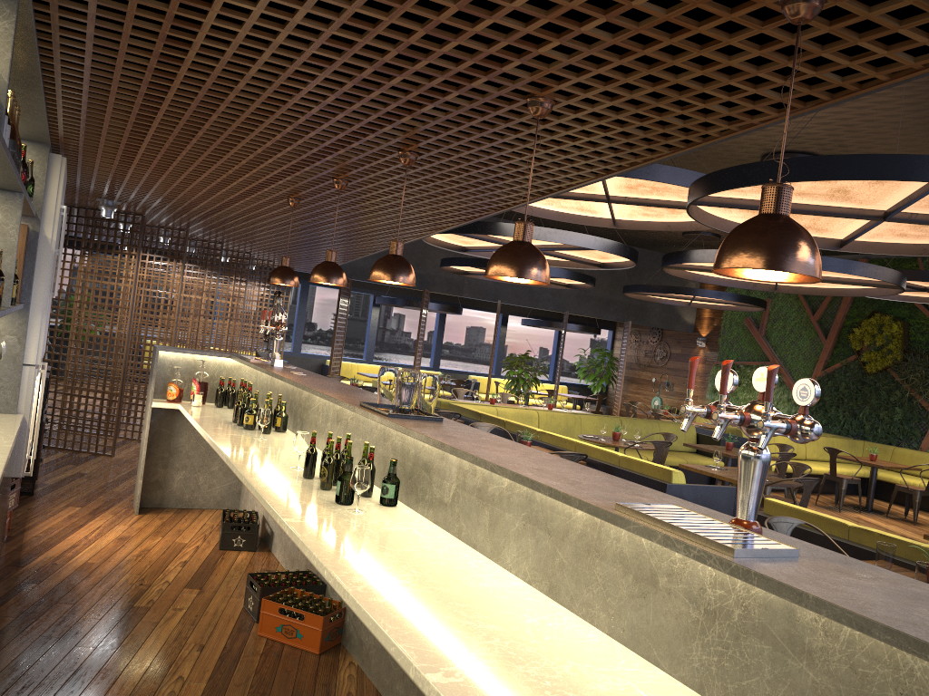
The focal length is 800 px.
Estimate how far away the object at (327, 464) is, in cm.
407.6
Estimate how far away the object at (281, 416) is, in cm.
590.4
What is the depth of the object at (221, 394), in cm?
688.0
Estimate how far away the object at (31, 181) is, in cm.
463.4
